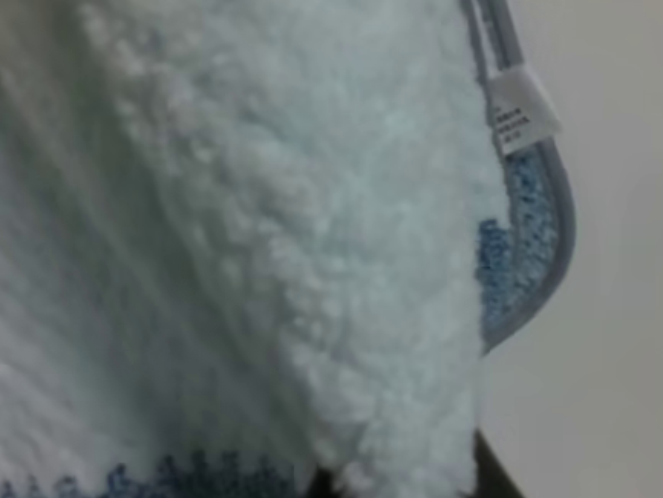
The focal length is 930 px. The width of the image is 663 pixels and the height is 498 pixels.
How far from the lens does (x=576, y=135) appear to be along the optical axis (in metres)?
0.26

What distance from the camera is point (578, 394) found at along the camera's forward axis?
279 millimetres

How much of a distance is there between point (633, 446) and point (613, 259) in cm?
6.2

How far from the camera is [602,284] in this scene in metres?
0.28

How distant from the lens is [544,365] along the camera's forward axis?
10.72 inches

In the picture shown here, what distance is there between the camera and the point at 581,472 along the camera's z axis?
0.28 metres

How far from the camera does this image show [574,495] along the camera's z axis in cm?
28.5

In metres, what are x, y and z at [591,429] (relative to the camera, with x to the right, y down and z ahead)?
(0.080, 0.055, 0.283)

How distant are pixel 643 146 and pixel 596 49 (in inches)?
1.32

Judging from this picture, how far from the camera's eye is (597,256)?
0.895ft

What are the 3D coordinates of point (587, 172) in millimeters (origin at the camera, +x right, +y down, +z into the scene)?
(73, -22, 266)

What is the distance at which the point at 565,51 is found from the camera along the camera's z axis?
25.6 cm

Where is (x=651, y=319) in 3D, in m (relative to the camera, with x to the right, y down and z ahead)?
(0.099, 0.022, 0.285)

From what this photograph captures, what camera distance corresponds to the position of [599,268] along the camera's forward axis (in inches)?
10.79
